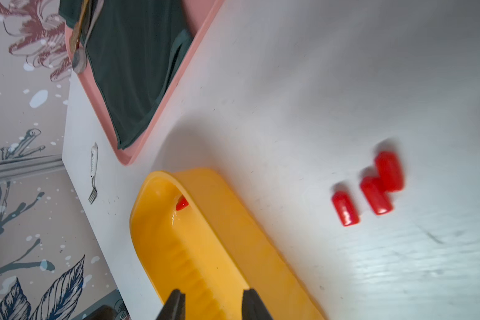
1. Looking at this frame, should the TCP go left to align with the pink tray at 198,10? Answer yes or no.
yes
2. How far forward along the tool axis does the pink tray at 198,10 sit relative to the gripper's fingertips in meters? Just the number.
0.178
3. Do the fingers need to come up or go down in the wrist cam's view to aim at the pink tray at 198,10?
up
